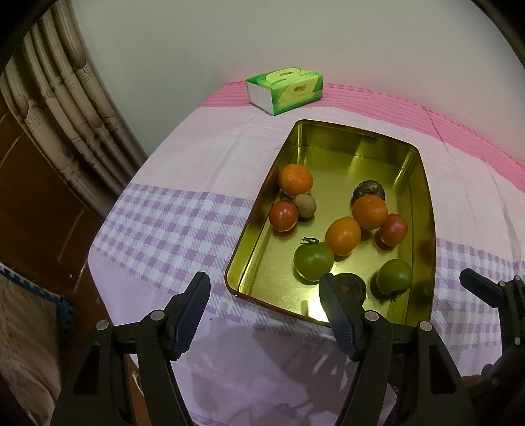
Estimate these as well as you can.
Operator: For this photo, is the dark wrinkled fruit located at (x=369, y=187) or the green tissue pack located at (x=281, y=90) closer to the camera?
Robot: dark wrinkled fruit
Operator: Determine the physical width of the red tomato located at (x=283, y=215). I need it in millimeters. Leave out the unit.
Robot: 29
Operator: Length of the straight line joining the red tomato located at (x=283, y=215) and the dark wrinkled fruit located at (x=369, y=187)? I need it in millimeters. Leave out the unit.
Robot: 103
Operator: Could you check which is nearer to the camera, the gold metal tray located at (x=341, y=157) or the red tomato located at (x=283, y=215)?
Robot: red tomato
